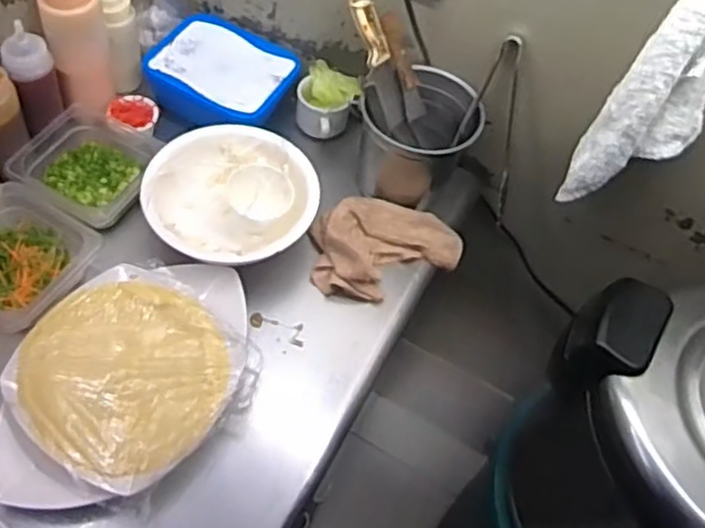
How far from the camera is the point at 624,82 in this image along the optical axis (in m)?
0.79

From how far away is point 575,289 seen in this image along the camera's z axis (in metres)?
1.08

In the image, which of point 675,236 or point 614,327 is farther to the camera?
point 675,236

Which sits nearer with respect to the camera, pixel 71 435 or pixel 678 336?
pixel 71 435

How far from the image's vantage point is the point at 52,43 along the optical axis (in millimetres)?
877

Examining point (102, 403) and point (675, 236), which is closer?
point (102, 403)

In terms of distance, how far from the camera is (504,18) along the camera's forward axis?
84.7 cm

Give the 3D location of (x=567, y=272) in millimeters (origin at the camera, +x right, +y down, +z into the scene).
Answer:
(306, 8, 1077)

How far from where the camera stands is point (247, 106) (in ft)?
3.14

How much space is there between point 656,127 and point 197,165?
1.761ft

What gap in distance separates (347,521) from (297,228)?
86.6 centimetres

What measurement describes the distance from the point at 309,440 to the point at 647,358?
376 millimetres

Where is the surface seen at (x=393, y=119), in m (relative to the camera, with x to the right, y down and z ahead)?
(0.051, -0.193, 0.927)

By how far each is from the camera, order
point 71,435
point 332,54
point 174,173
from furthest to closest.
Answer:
point 332,54 > point 174,173 > point 71,435

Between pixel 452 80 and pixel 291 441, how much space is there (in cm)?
50.3

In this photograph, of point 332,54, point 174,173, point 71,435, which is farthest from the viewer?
point 332,54

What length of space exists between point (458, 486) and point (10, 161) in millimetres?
1069

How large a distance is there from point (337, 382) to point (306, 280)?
14.3 centimetres

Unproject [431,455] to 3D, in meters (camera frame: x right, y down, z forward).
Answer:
(0.152, 0.389, 1.516)

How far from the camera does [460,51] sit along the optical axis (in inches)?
35.41

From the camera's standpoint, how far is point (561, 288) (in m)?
1.09

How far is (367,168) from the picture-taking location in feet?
3.12

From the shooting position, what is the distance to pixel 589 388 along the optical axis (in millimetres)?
836
